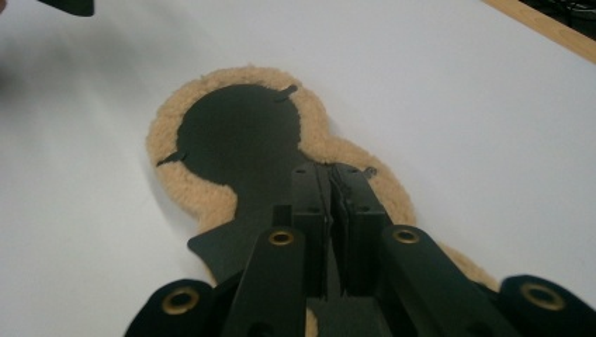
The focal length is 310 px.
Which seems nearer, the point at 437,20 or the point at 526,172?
the point at 526,172

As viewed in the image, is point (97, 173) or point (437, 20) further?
point (437, 20)

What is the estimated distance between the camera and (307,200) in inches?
3.28

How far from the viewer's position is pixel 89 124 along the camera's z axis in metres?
0.25

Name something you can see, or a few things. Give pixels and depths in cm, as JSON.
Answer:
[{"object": "desk", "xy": [435, 84], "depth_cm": 26.8}]

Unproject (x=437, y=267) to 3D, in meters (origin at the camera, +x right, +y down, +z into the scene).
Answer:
(0.028, 0.020, 0.061)

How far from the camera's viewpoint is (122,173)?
0.23m

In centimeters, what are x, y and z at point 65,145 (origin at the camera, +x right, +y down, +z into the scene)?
(-18.4, -1.9, 24.0)

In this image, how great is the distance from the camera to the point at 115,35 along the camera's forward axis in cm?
30.3

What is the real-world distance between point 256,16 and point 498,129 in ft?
0.82

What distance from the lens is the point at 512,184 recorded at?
0.22 m

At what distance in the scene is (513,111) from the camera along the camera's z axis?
25.3 cm

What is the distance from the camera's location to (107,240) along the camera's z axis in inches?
7.95

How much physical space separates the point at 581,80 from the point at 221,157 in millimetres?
319

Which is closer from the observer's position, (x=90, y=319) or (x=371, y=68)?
(x=90, y=319)

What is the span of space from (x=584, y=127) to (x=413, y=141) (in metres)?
0.14

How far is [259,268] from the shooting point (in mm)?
62

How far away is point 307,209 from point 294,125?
0.14 metres
